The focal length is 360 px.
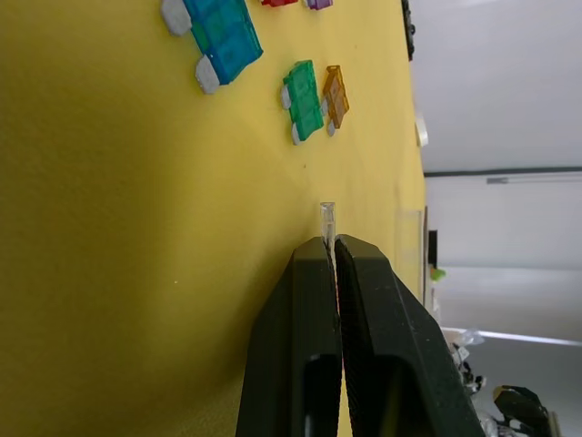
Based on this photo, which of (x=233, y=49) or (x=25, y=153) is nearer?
(x=25, y=153)

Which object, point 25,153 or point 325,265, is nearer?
point 25,153

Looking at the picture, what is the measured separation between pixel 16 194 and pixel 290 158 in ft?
0.239

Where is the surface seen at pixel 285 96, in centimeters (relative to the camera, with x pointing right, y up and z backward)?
(-0.1, 3.3, -9.7)

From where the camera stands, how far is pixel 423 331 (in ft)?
0.206

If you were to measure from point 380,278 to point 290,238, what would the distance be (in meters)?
0.034

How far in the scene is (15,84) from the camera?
0.037 meters

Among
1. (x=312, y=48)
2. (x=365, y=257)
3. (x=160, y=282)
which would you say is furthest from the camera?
(x=312, y=48)

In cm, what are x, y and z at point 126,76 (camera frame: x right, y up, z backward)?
(-2.5, 2.2, -5.4)

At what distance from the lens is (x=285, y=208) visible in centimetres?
9.8

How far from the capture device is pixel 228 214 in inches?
2.94

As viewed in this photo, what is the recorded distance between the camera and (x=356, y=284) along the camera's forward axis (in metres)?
0.072

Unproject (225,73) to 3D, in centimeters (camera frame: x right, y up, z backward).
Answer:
(-1.3, 2.8, -6.9)

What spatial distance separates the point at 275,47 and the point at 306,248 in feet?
0.178

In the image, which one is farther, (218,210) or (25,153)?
(218,210)

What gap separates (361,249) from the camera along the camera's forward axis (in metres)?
0.087

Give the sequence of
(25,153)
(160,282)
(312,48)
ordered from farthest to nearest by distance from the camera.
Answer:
(312,48)
(160,282)
(25,153)

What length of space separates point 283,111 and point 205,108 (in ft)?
0.115

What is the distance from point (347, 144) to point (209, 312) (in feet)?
0.362

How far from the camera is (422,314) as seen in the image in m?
0.067

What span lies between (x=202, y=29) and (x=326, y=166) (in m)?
0.075

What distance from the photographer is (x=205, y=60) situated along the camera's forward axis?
6.8 cm

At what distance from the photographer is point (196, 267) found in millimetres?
66
